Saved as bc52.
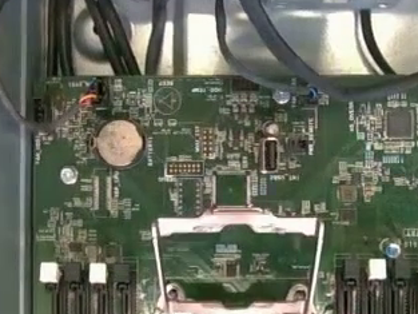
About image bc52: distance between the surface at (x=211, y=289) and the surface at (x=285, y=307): 3 cm
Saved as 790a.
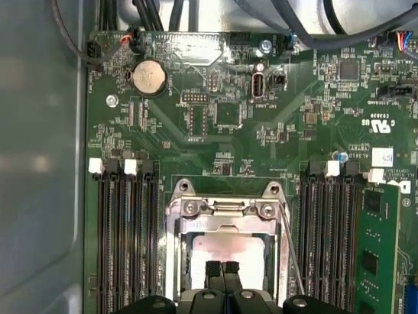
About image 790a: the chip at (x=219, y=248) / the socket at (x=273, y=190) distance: 5 cm
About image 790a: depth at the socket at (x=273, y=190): 19 cm
